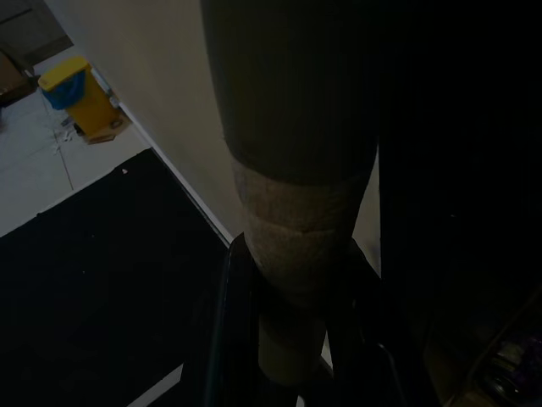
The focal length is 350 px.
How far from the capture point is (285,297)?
3.06 inches

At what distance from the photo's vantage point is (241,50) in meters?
0.067

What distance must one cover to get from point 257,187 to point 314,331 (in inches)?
2.07

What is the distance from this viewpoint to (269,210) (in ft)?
0.200

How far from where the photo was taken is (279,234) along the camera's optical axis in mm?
63

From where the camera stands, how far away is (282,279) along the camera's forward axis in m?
0.073

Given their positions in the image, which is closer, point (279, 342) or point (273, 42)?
point (273, 42)

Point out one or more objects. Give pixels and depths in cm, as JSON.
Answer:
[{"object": "thick pole", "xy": [292, 246], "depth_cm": 6.5}]

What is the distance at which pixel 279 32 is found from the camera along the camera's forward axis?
6.4cm

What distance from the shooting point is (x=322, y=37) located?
65mm

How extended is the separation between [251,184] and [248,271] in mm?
22

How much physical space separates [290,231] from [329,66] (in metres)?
0.034

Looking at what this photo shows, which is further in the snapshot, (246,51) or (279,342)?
(279,342)

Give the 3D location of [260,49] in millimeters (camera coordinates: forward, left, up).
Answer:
(66, 2, 29)

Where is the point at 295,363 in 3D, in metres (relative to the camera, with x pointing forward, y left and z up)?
(0.103, -0.007, -0.048)

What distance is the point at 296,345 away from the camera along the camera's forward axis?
9.5 cm
